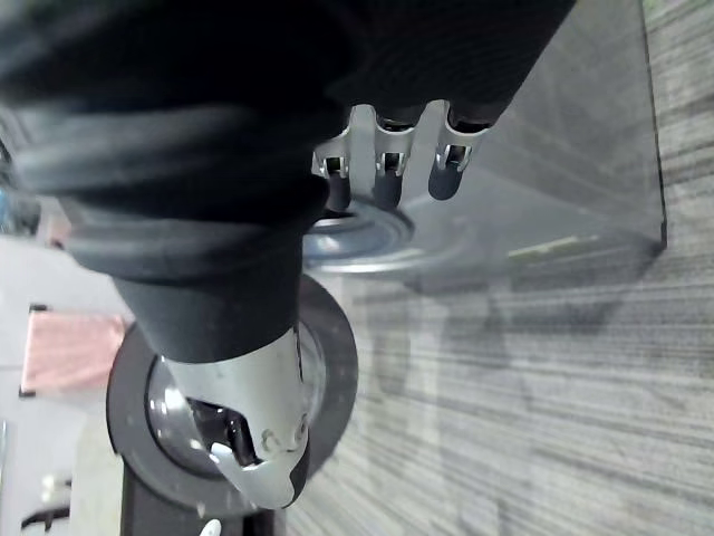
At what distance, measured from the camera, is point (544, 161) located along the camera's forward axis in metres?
0.297

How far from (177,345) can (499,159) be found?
0.273 meters

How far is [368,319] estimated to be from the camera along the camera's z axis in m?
1.001

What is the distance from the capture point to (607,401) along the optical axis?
19.61 inches

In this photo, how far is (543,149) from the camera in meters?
0.297

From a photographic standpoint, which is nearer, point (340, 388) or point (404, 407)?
point (340, 388)

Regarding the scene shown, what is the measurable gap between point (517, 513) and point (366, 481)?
47.2cm

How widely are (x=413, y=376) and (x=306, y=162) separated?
2.766ft

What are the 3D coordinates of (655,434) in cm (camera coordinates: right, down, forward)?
(41.5, 20.6, 44.9)

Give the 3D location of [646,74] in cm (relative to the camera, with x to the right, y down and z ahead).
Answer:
(40.9, -28.3, 45.4)

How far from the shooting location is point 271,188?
0.169 feet

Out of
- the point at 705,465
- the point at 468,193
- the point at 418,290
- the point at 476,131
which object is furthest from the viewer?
the point at 418,290

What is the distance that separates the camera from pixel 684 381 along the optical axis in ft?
1.402

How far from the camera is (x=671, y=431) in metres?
0.436

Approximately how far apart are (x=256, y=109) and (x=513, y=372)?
68.8 centimetres

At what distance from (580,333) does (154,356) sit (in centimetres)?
63.9

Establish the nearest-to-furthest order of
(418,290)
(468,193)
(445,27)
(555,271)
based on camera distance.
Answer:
1. (445,27)
2. (468,193)
3. (555,271)
4. (418,290)

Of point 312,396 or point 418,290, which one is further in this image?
point 418,290

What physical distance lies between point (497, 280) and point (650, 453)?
0.335 m

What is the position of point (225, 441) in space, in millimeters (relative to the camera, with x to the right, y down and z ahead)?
(-29, 39, 82)

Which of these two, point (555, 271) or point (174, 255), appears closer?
point (174, 255)

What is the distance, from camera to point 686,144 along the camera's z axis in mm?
434

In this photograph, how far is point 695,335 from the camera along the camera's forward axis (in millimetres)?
420
